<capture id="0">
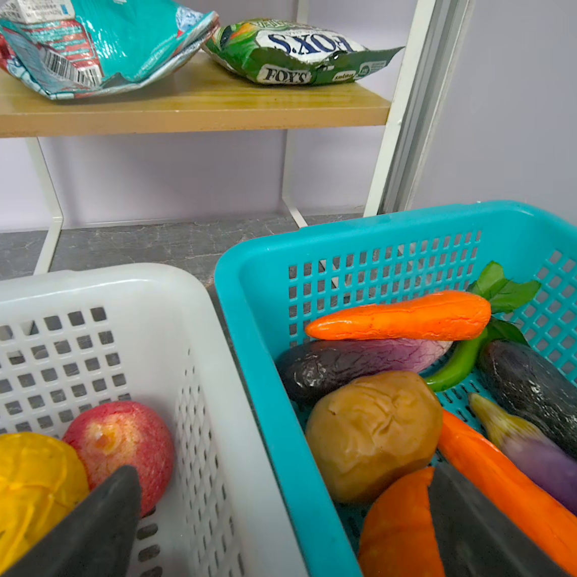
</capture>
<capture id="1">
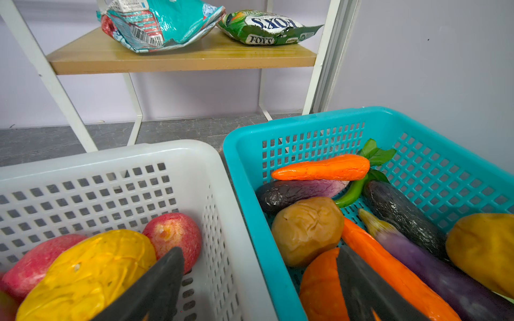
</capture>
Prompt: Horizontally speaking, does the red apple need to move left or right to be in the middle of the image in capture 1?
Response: right

